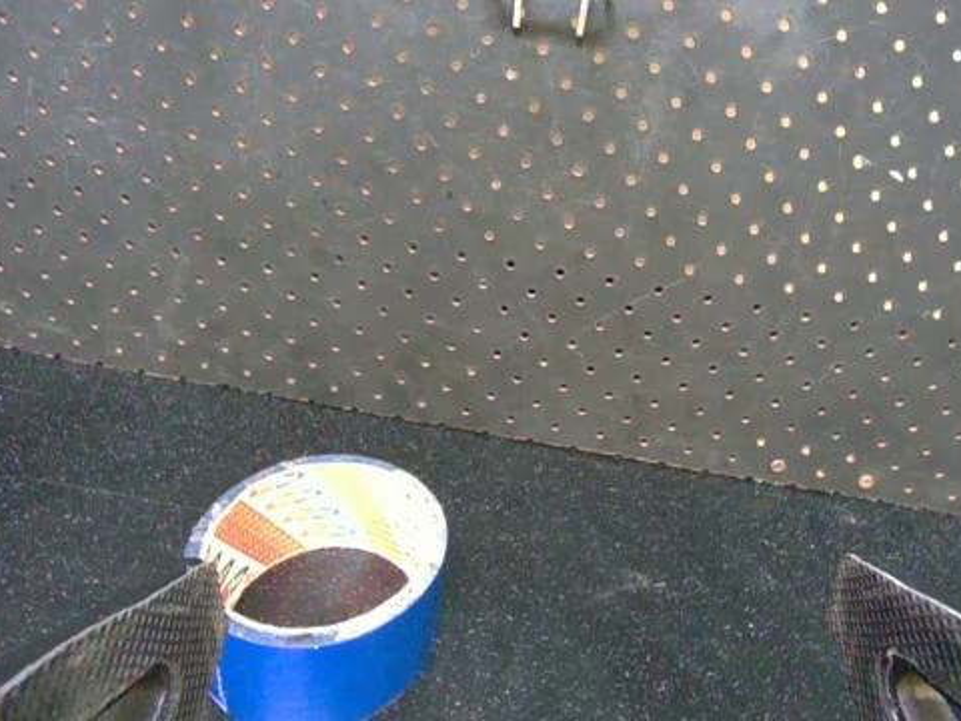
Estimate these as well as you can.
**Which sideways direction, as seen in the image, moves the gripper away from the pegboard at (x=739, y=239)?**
left

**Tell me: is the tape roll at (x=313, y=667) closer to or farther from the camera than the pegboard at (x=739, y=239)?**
closer

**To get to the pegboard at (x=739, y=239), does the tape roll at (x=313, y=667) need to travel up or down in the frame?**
up

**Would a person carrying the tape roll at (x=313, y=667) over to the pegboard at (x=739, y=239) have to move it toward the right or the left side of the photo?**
right

